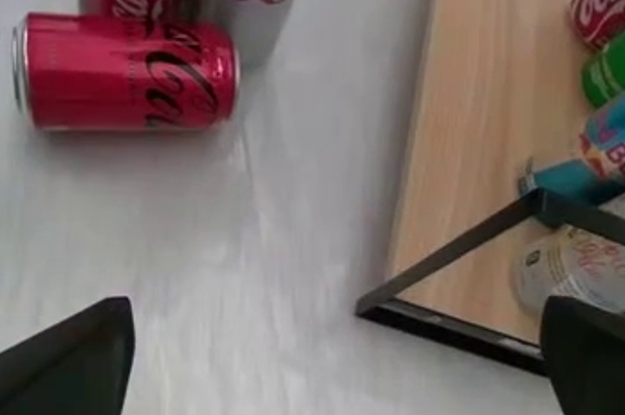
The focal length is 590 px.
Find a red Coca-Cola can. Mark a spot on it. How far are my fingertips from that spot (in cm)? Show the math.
Where the fingertips would meet: pixel (340, 339), depth ≈ 10.9 cm
Red Coca-Cola can: pixel (112, 74), depth ≈ 32.0 cm
Ahead = object depth - fingertip depth = 32.0 - 10.9 = 21.1 cm
Right of the fingertips ≈ -10.3 cm
Down from the fingertips ≈ -10.8 cm
Total distance = sqrt(ahead^2 + right^2 + down^2) = sqrt(21.1^2 + (-10.3)^2 + (-10.8)^2) = 25.8 cm
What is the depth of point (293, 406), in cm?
34.4
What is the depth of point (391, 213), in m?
0.410
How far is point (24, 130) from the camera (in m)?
0.359
